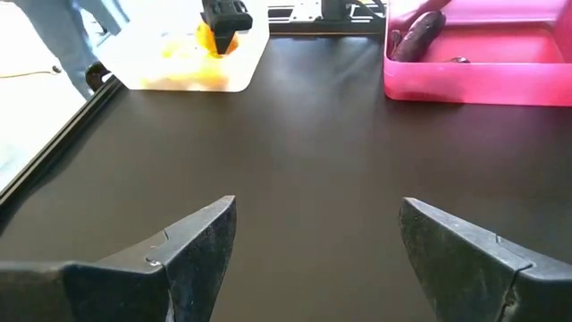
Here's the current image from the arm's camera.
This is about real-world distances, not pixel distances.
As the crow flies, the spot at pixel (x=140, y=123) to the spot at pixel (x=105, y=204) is 14.4 centimetres.
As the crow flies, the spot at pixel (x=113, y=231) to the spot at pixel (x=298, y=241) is 22.6 centimetres.
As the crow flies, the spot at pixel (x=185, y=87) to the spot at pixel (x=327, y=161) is 28.5 centimetres.
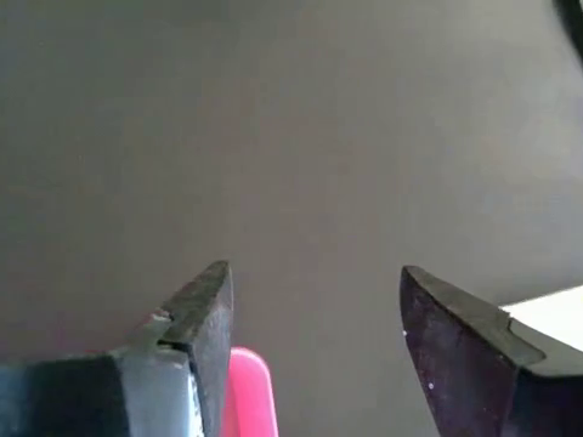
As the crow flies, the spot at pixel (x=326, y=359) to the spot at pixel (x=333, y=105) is 20.4 centimetres.
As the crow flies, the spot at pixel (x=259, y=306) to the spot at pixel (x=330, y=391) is 7.8 centimetres.
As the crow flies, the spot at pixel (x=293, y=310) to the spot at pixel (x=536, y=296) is 22.7 centimetres.
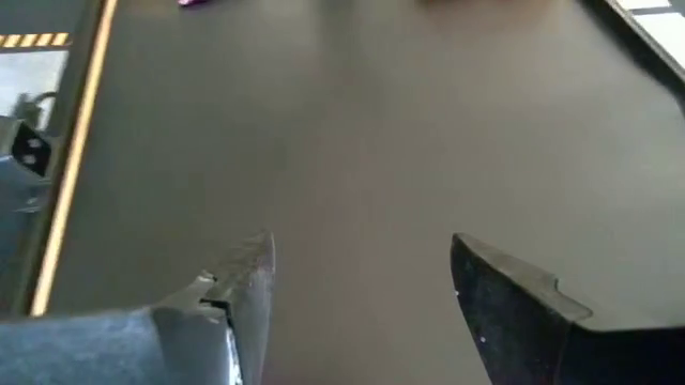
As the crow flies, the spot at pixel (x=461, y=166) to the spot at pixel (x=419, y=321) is 16.8 centimetres.
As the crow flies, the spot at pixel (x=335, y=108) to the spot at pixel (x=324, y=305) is 22.6 centimetres.
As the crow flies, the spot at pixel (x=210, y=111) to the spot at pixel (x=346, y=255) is 23.6 centimetres.
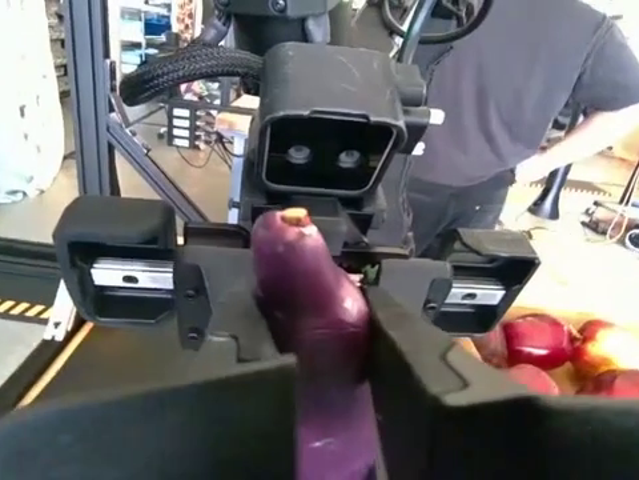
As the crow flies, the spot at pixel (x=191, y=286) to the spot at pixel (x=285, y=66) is 8.6 centimetres.
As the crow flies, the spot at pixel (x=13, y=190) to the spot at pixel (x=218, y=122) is 195.9 centimetres.
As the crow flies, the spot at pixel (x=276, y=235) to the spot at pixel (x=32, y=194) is 358.6 centimetres.
